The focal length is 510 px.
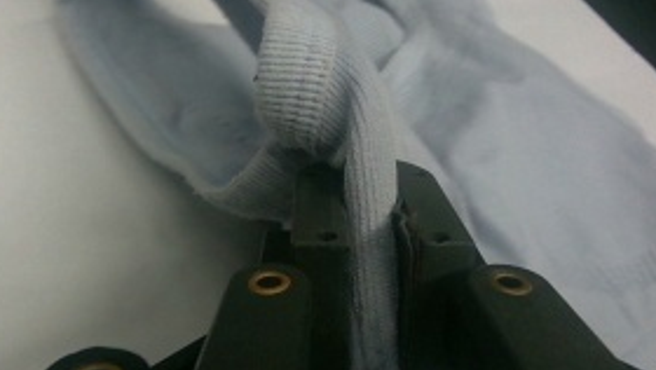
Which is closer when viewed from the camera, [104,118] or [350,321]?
[350,321]

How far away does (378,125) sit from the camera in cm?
9.7

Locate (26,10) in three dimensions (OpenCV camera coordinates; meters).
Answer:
(-0.132, -0.077, 0.217)

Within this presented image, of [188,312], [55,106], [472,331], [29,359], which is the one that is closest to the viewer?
[472,331]

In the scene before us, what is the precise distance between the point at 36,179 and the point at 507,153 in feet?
0.684

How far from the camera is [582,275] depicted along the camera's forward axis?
246 mm

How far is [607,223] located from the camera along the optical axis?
0.276m

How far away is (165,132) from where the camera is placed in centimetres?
19.7

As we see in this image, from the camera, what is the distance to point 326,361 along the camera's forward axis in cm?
8.0

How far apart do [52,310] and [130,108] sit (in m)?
0.083

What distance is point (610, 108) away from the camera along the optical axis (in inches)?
13.95

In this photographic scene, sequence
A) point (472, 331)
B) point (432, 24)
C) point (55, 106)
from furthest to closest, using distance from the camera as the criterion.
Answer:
point (432, 24), point (55, 106), point (472, 331)

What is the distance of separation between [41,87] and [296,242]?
0.168 meters

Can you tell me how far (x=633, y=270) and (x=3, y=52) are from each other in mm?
312

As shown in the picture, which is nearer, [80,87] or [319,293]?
[319,293]

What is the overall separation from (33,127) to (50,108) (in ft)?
0.037

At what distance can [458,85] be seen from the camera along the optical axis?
0.873 ft

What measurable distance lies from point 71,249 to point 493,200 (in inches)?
7.10

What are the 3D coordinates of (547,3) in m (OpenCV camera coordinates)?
(0.182, -0.151, 0.427)

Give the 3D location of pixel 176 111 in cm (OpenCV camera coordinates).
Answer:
(-5.7, -2.8, 19.1)

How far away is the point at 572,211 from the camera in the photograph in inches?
10.40

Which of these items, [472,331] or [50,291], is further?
[50,291]

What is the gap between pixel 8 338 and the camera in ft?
0.477
